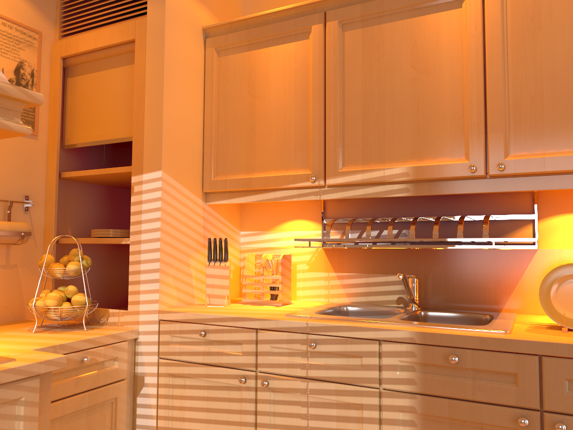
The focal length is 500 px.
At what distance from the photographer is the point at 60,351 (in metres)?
1.68

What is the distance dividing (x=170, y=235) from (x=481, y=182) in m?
1.22

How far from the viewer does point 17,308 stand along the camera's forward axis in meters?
2.19

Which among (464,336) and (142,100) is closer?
(464,336)

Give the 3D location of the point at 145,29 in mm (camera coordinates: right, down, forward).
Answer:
(-597, -781, 2097)

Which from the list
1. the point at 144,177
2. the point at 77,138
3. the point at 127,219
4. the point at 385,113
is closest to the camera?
the point at 385,113

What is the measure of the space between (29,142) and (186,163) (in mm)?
750

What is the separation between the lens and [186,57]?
216 centimetres

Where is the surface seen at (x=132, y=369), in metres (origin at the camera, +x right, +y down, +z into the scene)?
(-0.62, 0.62, 2.00)

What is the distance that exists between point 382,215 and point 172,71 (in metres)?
1.09

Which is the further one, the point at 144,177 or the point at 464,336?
the point at 144,177

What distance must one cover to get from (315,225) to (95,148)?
123cm

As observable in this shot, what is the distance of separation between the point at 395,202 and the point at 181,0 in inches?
50.4

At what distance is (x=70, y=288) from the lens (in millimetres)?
1950

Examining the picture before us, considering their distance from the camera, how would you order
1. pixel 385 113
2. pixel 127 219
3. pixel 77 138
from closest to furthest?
pixel 385 113
pixel 77 138
pixel 127 219

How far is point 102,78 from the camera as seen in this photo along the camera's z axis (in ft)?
7.52

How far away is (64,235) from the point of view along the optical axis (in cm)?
202

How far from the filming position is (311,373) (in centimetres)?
166

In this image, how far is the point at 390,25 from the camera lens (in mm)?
1896

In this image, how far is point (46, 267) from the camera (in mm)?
1978

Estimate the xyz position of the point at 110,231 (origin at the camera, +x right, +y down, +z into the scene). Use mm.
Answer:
(-783, 73, 2208)

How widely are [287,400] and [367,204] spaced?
935 mm

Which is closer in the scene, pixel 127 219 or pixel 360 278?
pixel 360 278
